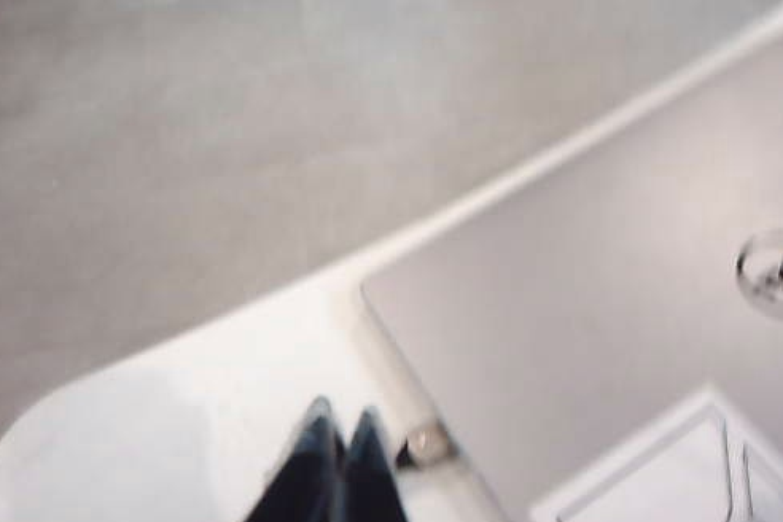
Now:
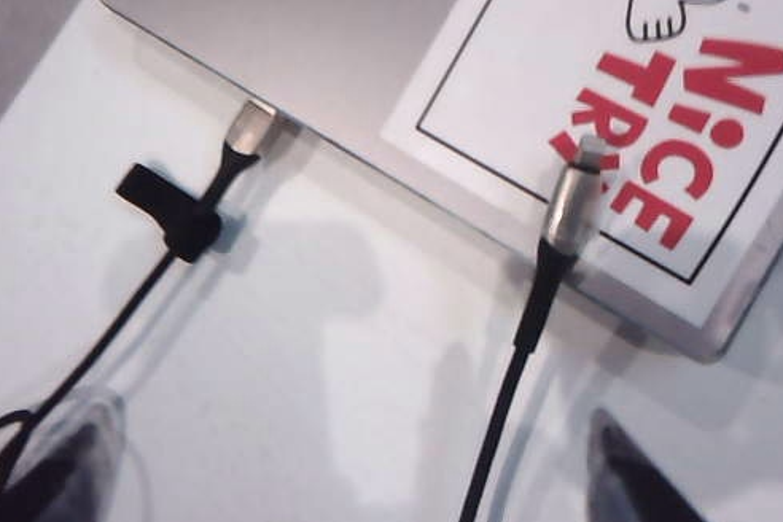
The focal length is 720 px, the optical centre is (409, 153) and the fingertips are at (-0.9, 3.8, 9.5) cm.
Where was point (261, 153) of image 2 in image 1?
[428, 465]
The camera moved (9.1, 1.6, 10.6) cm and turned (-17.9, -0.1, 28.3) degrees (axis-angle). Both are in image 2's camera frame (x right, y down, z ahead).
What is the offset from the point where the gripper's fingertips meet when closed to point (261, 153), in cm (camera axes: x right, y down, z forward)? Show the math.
Match in image 1: (428, 465)
Lens distortion: small
Without the rotation = (428, 465) rotated by (17.9, 0.1, -28.3) degrees = (511, 189)
Parallax in x = 511 - 261 = 250 px
Pixels from centre = 511 - 409 = 102 px
Depth = (focal length * move right - pixels from centre * move ahead) / parallax = (720 * 9.1 - 102 * 10.6) / 250 = (6552 - 1081.2) / 250 = 5470.8 / 250 = 21.9 cm
Right of the camera = (x - centre x) * depth / focal length = (261 - 409) * 21.9 / 720 = -4.5 cm
Down from the camera = (y - centre y) * depth / focal length = (153 - 153) * 21.9 / 720 = 0.0 cm
Offset = (right, down, depth) - fingertips = (-4.5, 0.0, 21.9) - (-0.9, 3.8, 9.5) = (-3.6, -3.8, 12.4) cm
If I closed now, would that point be between the fingertips? no
